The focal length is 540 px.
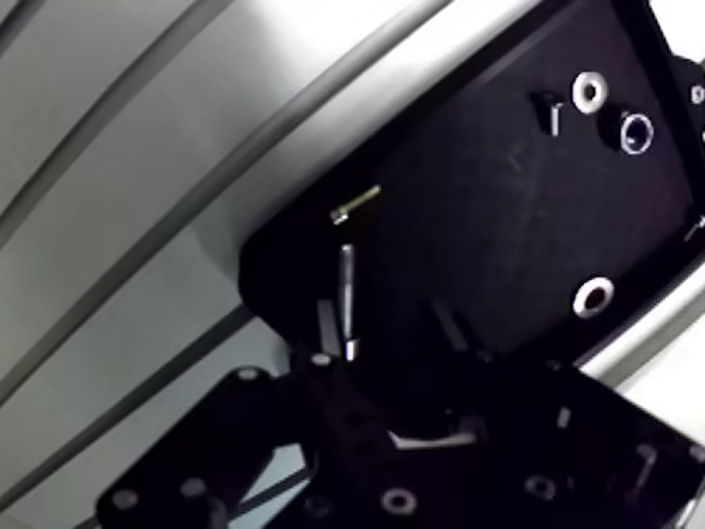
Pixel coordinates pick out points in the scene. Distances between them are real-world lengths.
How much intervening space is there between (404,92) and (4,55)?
0.493ft

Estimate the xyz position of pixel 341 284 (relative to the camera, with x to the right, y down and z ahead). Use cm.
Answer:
(-0.5, 0.8, 21.5)

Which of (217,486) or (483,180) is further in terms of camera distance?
(483,180)

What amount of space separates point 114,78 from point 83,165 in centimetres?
3.6

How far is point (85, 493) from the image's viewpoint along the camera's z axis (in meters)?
0.268

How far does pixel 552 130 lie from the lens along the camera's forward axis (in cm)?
19.9

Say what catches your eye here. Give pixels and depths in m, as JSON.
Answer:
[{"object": "short screw", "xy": [555, 121], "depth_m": 0.196}, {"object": "dark nut", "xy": [638, 132], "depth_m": 0.202}]

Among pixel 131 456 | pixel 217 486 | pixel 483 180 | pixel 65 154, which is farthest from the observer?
pixel 131 456

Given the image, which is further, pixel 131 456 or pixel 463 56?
pixel 131 456

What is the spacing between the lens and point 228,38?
173 millimetres

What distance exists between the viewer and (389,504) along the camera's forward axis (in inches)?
3.17

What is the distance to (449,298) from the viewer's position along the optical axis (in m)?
0.235

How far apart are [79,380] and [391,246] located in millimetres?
158

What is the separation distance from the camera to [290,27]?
175mm

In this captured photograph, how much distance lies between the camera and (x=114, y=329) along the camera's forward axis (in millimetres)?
220

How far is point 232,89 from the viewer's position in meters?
0.182

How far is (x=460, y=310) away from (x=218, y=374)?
11.4cm

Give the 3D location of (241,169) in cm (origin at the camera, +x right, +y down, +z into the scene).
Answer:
(-4.2, -3.6, 20.1)
